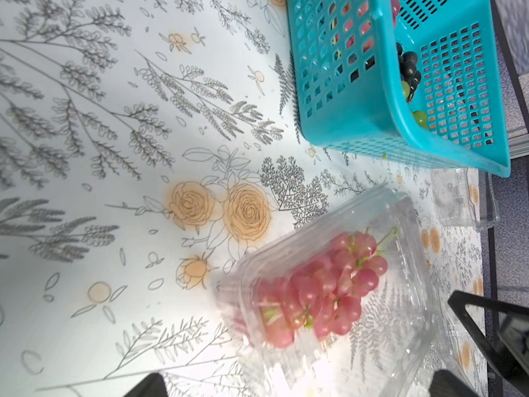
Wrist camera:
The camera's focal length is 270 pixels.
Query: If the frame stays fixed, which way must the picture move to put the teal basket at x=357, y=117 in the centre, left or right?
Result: Left.
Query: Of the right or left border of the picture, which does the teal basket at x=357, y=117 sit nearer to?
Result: Right.
